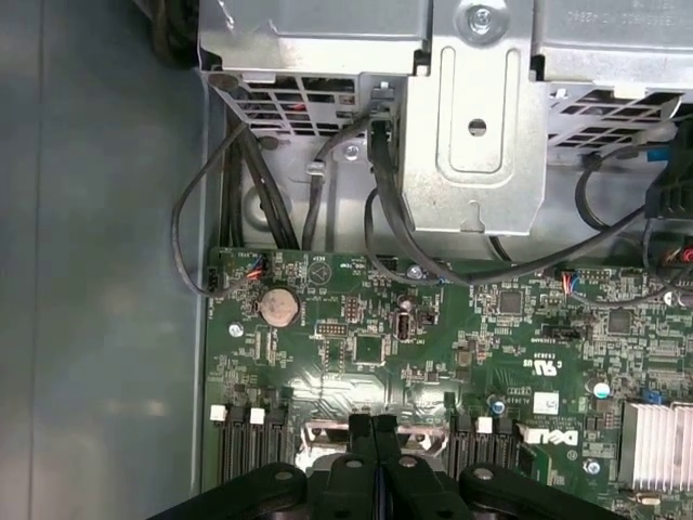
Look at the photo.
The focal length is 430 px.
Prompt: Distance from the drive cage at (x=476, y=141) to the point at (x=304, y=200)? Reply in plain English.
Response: My estimate is 5 in.

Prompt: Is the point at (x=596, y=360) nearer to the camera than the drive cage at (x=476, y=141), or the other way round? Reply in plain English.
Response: The drive cage at (x=476, y=141) sits closer.

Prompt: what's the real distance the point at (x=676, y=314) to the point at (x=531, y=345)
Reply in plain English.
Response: 3 in or so.

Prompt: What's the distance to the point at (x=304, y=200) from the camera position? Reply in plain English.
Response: I'd say 10 in.

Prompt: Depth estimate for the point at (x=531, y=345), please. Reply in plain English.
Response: It's about 9 in away.

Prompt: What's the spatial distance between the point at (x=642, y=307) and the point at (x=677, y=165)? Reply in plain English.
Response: Approximately 3 in.

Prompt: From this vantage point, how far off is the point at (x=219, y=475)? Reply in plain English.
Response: The camera is 9 in from the point at (x=219, y=475).

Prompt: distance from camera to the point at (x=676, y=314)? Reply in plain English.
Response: 9 in or so.

